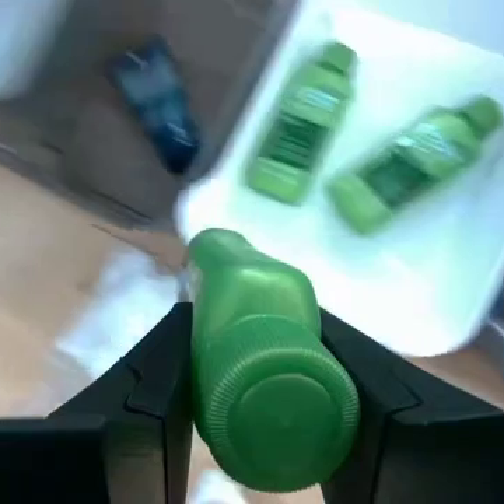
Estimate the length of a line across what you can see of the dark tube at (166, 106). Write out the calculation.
Physical size ≈ 3.7 cm
Edge pixels: (136, 121), (188, 96)
Apparent size = √((188 - 136)² + (121 - 96)²) = 58 px
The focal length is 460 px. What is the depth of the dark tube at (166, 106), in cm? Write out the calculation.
Depth = focal length × physical size / apparent size = 460 × 3.7 / 58 = 29.3 cm
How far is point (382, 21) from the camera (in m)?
0.288
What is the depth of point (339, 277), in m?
0.275
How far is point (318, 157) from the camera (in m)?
0.269
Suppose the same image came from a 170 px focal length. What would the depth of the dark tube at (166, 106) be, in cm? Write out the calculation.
Depth = focal length × physical size / apparent size = 170 × 3.7 / 58 = 10.8 cm
